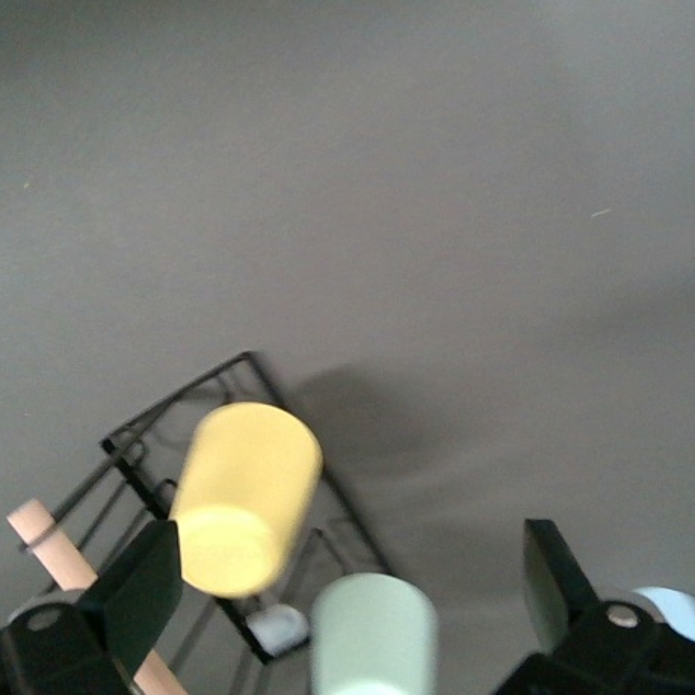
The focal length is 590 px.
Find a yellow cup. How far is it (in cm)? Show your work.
Location: (251, 467)
Endpoints: (208, 591), (273, 407)
Size in pixels = √((273 − 208)² + (591 − 407)²) = 195 px
Physical size ≈ 11.0 cm
Depth = focal length × physical size ÷ size in pixels = 590 × 11.0 ÷ 195 = 33.3 cm
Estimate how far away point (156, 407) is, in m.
0.428
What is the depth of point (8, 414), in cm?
43.5
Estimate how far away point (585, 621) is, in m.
0.106
